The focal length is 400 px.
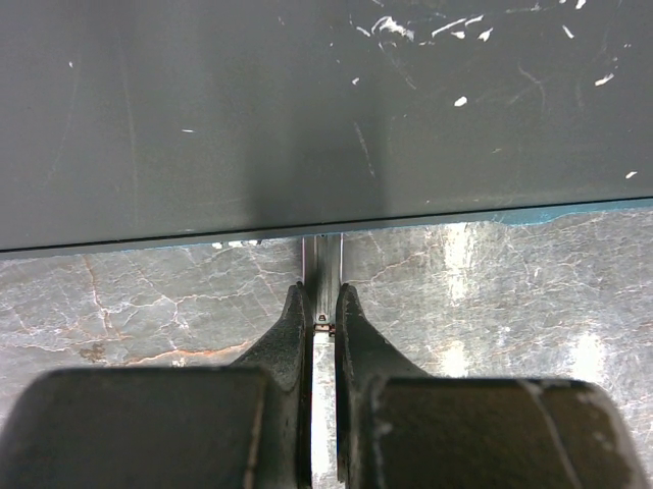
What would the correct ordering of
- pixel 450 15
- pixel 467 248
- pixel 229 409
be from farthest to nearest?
1. pixel 467 248
2. pixel 450 15
3. pixel 229 409

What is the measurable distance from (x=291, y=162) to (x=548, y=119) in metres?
0.061

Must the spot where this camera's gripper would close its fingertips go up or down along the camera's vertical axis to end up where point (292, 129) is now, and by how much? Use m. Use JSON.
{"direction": "up", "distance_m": 0.046}

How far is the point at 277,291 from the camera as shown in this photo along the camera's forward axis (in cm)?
16.3

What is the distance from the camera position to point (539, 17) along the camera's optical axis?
83 millimetres

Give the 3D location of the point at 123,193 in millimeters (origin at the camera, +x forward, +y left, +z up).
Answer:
(101, 53, 14)

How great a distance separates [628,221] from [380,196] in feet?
0.353

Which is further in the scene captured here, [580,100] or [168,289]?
[168,289]

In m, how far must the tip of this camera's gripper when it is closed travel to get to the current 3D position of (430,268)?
0.042

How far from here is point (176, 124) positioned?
3.71 inches

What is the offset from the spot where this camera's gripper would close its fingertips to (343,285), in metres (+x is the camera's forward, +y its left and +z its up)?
(-0.006, -0.006, 0.004)

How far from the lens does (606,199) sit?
3.90 inches

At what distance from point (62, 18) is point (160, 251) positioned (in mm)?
88

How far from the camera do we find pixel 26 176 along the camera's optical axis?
0.099 m

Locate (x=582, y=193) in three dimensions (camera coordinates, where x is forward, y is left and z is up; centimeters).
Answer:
(9.9, -6.2, 1.3)

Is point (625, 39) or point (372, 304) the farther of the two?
point (372, 304)

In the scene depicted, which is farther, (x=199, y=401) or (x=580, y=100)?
(x=580, y=100)

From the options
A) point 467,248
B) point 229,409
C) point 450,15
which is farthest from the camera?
point 467,248

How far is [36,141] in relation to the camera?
3.78 inches

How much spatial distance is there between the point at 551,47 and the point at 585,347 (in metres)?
0.137

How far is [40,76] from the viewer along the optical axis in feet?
0.296

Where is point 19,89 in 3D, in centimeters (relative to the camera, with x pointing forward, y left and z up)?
(9.1, 7.2, 3.6)

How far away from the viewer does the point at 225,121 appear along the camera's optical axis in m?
0.094

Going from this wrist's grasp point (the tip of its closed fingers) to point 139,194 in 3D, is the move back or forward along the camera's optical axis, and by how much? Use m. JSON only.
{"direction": "back", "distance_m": 0.048}

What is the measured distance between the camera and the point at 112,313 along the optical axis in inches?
6.69

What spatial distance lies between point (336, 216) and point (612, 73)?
70 mm
